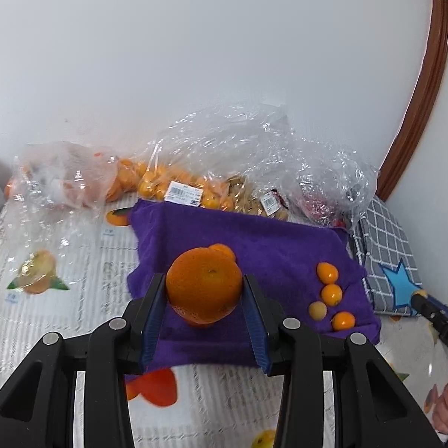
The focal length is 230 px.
**If the fruit located at (331,293) is dragged toward the larger orange located at (204,281), which side of the fruit located at (331,293) trails, left or right?**
right

**If a function returns true when its first argument is nearer the camera, does `check(the fruit located at (331,293), the larger orange located at (204,281))` return true?**
no

**If the camera photo were rotated 180 degrees, which side of the fruit located at (331,293) would the larger orange located at (204,281) appear on: left or right?**
right

**With depth measured from the camera, does `depth(the fruit located at (331,293)) > depth(the larger orange located at (204,281))` hold?**
yes

